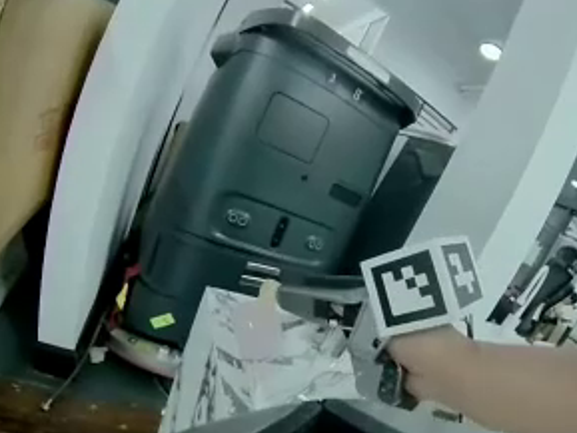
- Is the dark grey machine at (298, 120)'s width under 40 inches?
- Yes
